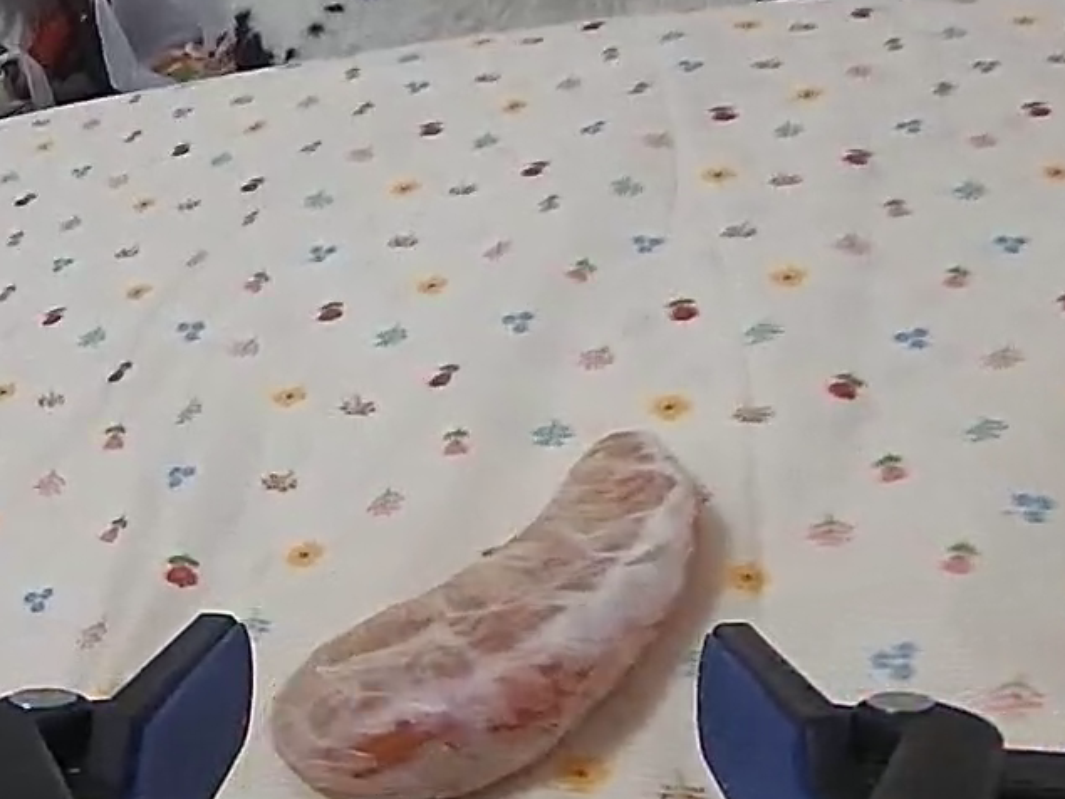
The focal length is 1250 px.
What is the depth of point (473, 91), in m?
0.384
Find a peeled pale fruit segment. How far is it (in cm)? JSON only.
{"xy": [440, 694], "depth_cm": 18.9}
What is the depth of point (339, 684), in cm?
20.1
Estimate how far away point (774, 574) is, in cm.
21.6
